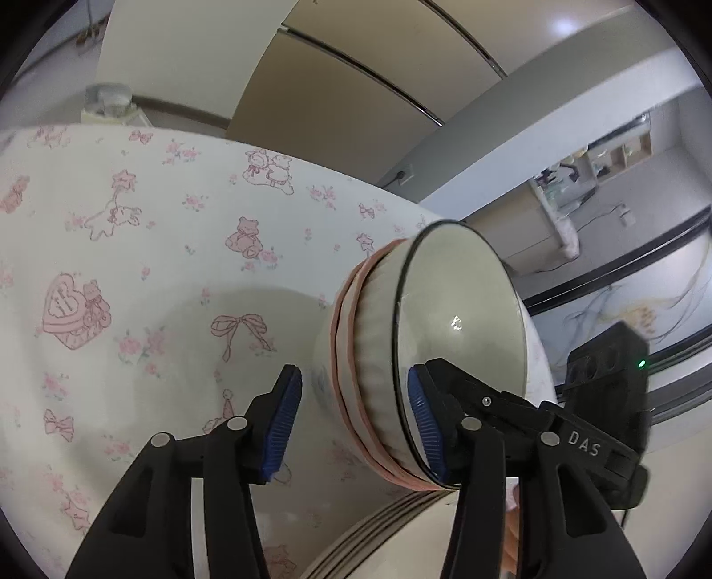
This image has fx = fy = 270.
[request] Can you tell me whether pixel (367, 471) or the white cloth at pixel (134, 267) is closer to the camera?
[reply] the white cloth at pixel (134, 267)
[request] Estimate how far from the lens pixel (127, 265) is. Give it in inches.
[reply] 4.1in
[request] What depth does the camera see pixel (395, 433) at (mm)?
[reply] 76mm
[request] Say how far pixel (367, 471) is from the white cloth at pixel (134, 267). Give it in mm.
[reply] 176mm
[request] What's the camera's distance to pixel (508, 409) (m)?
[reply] 0.109m
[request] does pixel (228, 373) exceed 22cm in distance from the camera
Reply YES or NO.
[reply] NO
